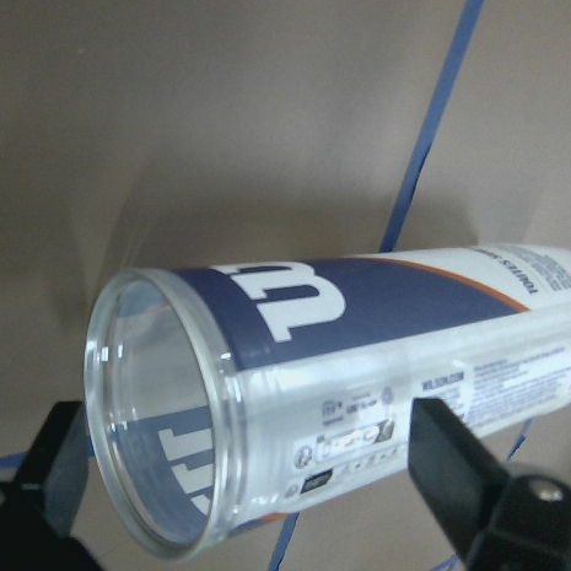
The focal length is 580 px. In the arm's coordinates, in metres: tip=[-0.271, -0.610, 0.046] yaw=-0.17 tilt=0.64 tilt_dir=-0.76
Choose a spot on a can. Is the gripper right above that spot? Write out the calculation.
Can: at (252, 387)
Spot straight below the gripper: (247, 413)
Error right in the picture ≈ -0.007 m
Error up in the picture ≈ 0.020 m
Picture right, in the arm's axes = (cos(yaw), sin(yaw)) = (cos(-0.17), sin(-0.17)) = (0.986, -0.169)
Picture up, in the arm's axes = (-sin(yaw), cos(yaw)) = (0.169, 0.986)
Move = error right × picture right + error up × picture up = -0.007 × (0.986, -0.169) + 0.020 × (0.169, 0.986) = (-0.004, 0.021) m
Goal = tip + move = (-0.271, -0.610) + (-0.004, 0.021) = (-0.275, -0.589) m
Length of the move = √((-0.004)² + 0.021²) = 0.021 m
Lined up (within 0.02 m)? 0.021 ≥ 0.02, so no
